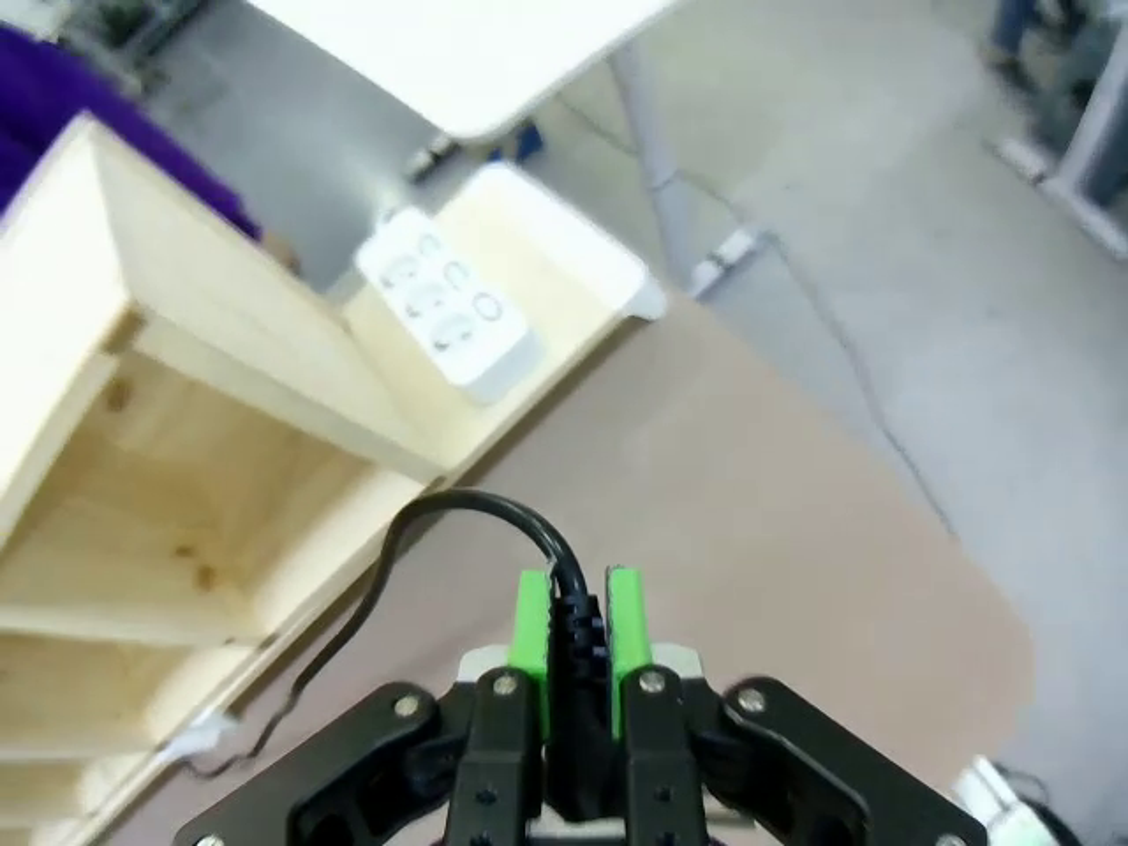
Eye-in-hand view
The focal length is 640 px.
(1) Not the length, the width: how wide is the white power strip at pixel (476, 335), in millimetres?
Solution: approx. 65 millimetres
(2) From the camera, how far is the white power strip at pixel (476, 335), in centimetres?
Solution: approx. 43.9 centimetres
